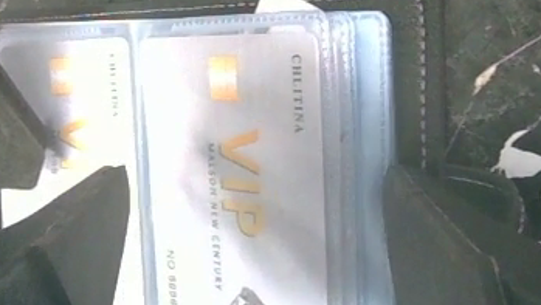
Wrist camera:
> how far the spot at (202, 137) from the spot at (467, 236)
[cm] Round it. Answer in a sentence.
I'd say 9 centimetres.
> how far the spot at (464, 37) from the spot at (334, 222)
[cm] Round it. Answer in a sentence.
I'd say 5 centimetres.
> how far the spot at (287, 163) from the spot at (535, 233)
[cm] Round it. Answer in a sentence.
I'd say 6 centimetres.
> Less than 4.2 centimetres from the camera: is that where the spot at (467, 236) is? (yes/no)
no
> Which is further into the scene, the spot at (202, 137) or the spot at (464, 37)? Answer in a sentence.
The spot at (202, 137) is deeper.
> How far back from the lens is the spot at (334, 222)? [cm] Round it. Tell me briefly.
About 16 centimetres.
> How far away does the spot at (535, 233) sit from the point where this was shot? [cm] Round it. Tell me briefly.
Somewhere near 15 centimetres.
